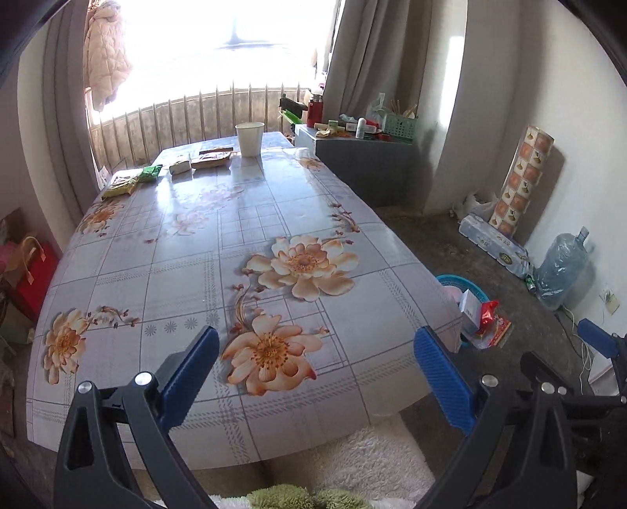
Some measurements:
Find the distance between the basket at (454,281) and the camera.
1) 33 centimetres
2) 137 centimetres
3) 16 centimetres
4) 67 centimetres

4)

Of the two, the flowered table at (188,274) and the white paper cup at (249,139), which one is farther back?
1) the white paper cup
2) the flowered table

1)

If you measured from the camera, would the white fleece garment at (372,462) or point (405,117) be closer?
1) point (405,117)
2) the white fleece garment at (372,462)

2)

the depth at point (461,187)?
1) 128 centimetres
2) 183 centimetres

1)

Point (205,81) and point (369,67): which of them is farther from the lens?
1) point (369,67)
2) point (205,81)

2)

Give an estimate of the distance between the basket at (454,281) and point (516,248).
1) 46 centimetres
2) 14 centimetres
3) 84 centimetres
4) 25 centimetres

3)

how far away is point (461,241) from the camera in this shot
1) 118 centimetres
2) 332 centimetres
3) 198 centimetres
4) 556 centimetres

1)

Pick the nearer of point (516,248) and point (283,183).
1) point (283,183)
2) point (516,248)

1)

